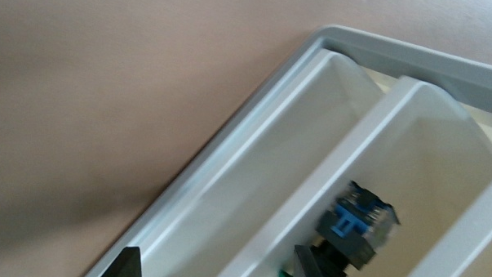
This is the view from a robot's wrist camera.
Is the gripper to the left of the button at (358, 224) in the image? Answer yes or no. Yes
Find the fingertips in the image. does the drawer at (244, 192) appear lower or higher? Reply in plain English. In the image, the drawer at (244, 192) appears higher than the fingertips.
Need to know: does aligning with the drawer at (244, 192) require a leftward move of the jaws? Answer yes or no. No
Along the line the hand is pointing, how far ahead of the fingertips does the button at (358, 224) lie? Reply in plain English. The forward distance from the fingertips along the tool axis to the button at (358, 224) is 0.4 inches.
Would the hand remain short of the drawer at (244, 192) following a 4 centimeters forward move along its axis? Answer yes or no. Yes
